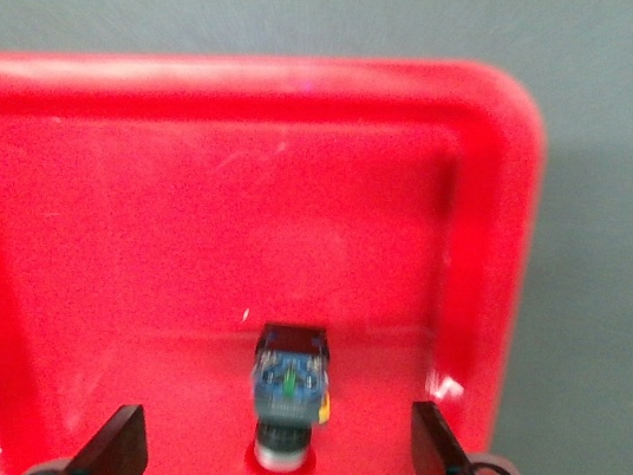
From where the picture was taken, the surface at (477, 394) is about 22.4 cm away.
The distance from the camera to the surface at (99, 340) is 24.2 cm.
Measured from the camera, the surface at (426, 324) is 23.7 cm away.
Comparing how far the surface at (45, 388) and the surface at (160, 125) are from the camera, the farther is the surface at (45, 388).
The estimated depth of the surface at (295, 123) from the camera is 20.6 cm.
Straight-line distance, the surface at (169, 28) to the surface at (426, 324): 18.4 cm.
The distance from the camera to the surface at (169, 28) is 19.7 cm.
